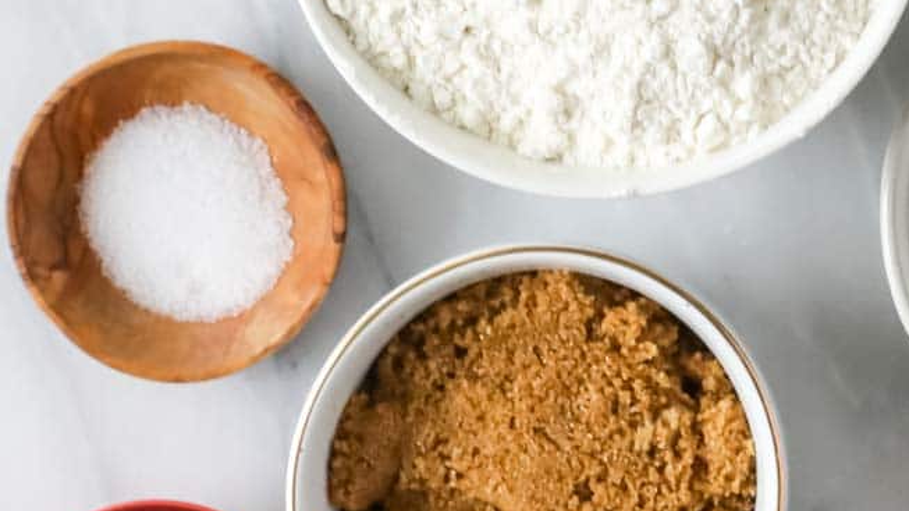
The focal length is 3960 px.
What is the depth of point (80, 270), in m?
0.84
